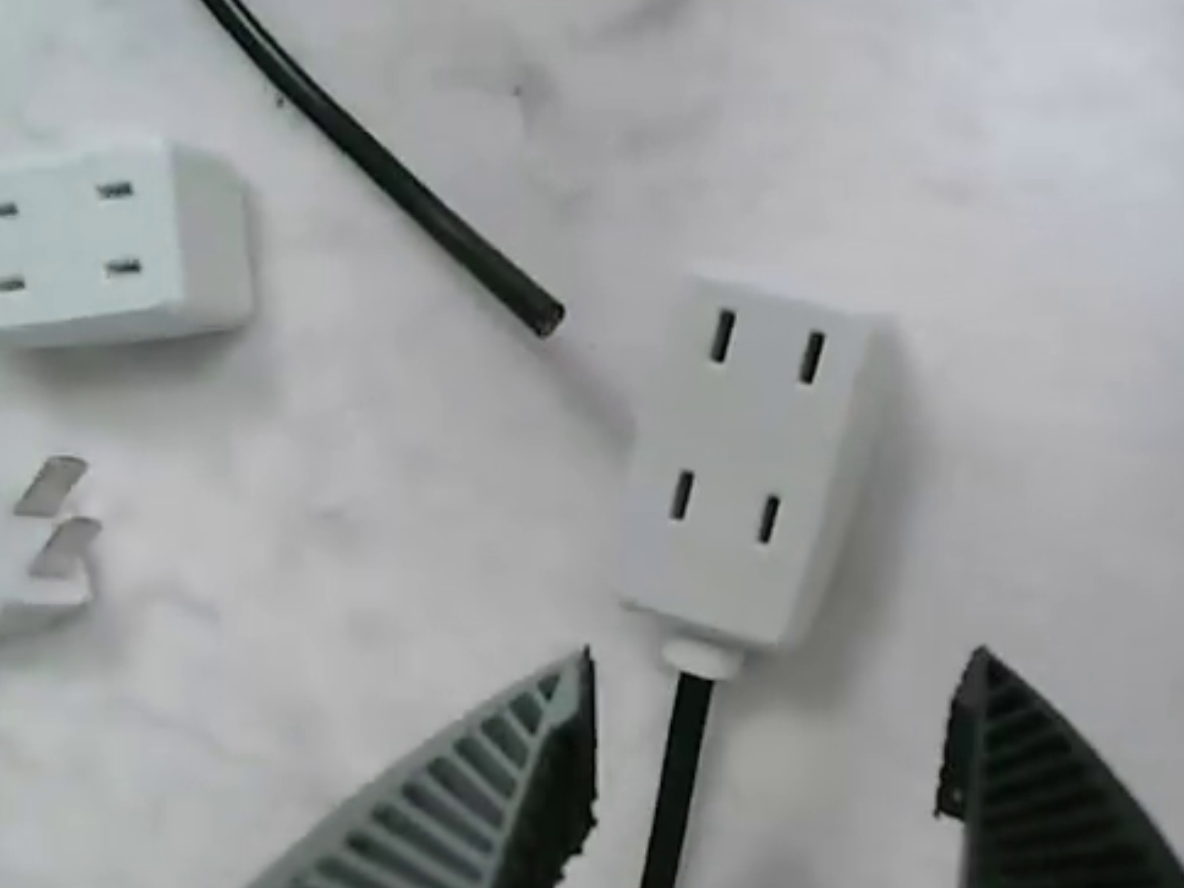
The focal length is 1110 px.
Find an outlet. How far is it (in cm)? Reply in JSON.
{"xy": [754, 485], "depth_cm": 14.3}
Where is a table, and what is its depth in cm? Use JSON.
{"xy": [1170, 192], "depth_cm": 13.1}
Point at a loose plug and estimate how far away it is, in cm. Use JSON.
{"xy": [28, 554], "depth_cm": 16.9}
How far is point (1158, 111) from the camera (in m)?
0.131
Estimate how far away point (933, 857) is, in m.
0.146
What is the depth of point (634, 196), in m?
0.146
